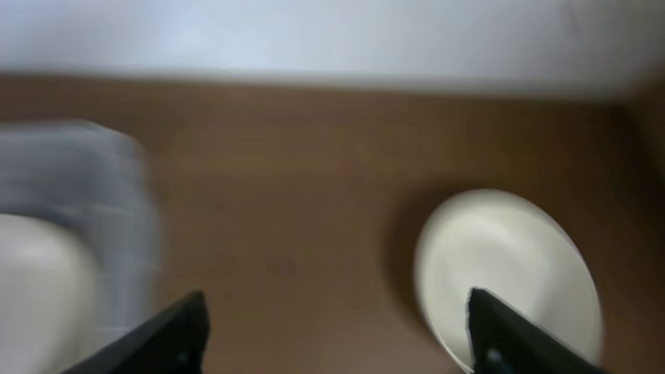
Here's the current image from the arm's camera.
### How much does the wrist need to advance for the fingertips to be even with the white plate near [509, 274], in m?
0.271 m

### Report fingertip-to-container near [84, 187] range. Report lengths in m.
0.427 m

### left or right for the white plate near [509, 274]
right

